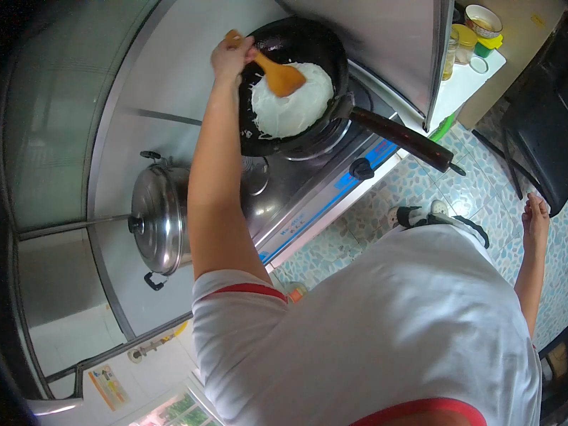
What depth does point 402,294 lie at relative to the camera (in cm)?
18.6

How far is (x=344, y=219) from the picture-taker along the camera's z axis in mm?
1341

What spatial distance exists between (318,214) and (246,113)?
0.309 meters

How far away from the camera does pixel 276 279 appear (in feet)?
5.252

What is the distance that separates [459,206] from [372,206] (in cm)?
53.5

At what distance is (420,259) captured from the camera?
226mm

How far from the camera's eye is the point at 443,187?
0.979 m

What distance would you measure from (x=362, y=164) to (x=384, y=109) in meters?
0.132

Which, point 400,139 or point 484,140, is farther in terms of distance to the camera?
point 484,140

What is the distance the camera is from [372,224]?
1237mm

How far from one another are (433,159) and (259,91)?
42.4cm

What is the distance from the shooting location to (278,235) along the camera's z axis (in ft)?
1.884

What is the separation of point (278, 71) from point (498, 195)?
1.267 metres

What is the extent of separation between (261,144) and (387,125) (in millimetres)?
292

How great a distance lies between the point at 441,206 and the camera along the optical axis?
0.978 m

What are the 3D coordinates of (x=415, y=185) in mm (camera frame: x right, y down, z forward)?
(728, -163, 1068)

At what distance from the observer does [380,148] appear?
42.5 centimetres

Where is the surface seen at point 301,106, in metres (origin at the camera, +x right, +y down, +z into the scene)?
(0.032, -0.231, 0.435)

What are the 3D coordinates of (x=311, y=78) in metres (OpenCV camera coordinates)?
(0.052, -0.292, 0.409)
